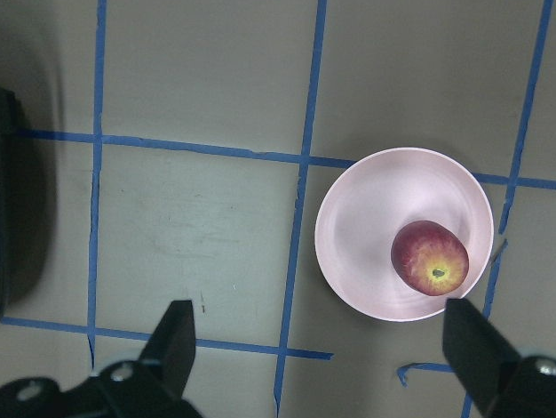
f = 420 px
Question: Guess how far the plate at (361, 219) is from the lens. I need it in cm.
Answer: 47.8

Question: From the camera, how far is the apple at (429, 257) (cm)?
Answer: 41.3

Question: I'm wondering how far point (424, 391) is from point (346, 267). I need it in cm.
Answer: 19.3

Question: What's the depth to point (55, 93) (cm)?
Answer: 47.2

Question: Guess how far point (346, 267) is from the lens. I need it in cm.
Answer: 48.5

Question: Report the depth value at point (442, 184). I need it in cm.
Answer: 46.1

